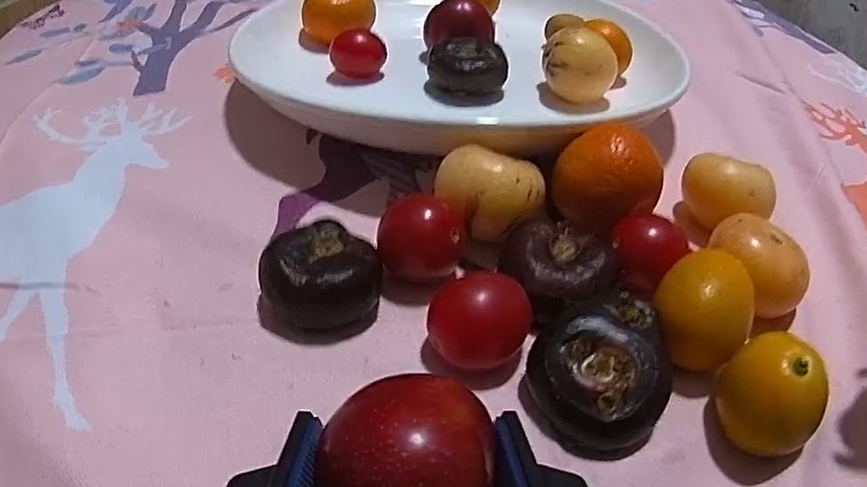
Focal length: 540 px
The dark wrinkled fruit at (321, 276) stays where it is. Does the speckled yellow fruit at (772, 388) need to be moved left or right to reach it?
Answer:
left
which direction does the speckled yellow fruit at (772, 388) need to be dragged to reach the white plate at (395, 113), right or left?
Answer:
left
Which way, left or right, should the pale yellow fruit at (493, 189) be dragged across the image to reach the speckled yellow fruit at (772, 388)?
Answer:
right
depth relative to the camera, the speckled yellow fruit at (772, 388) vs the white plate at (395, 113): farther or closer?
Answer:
closer
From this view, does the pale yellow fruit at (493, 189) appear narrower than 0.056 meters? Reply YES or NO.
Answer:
YES
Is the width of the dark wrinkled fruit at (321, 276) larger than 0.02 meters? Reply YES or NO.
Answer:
YES
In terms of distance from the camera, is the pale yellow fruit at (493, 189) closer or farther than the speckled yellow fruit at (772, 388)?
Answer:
farther
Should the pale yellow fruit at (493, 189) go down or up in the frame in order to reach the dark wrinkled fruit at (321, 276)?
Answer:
down
